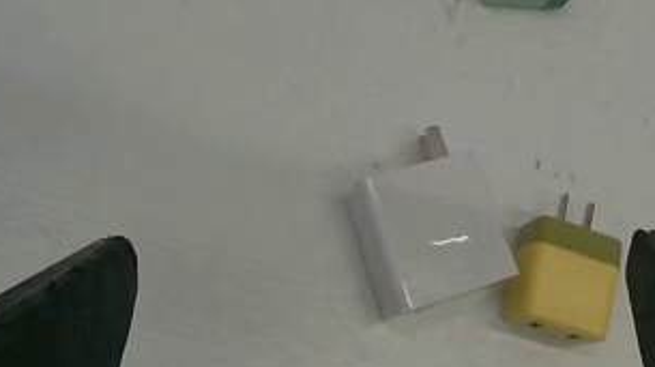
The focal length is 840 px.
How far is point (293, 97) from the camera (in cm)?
36.5
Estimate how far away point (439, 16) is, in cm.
40.3
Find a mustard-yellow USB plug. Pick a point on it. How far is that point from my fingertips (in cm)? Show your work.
Where the fingertips would meet: pixel (384, 246), depth ≈ 14.8 cm
Mustard-yellow USB plug: pixel (561, 295), depth ≈ 34.3 cm
Forward = object depth - fingertip depth = 34.3 - 14.8 = 19.5 cm
Right of the fingertips ≈ 6.2 cm
Down from the fingertips ≈ 5.2 cm
Distance = √(forward² + right² + down²) = √(19.5² + 6.2² + 5.2²) = 21.1 cm
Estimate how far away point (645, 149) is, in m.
0.412
